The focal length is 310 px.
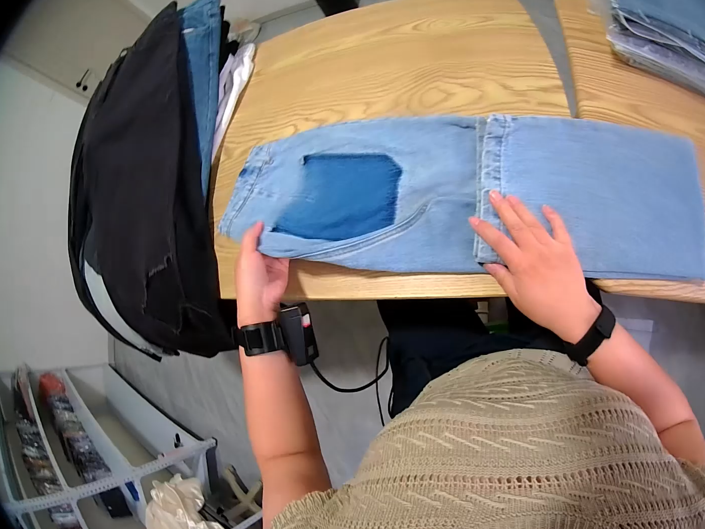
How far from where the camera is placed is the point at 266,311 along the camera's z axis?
35.5cm

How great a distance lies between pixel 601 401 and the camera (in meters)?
0.165

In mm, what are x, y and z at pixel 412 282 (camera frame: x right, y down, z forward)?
(71, 22, 367)

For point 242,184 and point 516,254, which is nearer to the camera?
point 516,254

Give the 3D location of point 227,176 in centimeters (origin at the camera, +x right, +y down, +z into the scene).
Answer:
(-23.6, -16.0, 52.4)

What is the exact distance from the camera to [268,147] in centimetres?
44.8

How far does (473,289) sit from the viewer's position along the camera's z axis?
33.7cm

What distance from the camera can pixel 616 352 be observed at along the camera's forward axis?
207mm

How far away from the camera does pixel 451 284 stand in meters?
0.348

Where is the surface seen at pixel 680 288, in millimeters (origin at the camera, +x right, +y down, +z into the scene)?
(388, 25, 212)

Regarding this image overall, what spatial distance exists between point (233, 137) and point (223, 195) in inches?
4.69

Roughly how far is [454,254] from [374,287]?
109mm

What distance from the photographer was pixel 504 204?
0.293 meters

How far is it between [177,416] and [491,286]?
6.583 feet

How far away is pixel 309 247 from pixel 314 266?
0.229ft

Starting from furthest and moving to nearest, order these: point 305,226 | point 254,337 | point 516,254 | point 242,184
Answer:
point 242,184 > point 305,226 > point 254,337 > point 516,254

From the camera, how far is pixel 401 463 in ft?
0.634

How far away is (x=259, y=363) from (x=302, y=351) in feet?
0.175

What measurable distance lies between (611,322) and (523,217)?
146 mm

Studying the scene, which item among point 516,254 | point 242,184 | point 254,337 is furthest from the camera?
point 242,184

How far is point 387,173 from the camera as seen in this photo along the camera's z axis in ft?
1.262

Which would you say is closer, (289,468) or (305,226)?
(289,468)
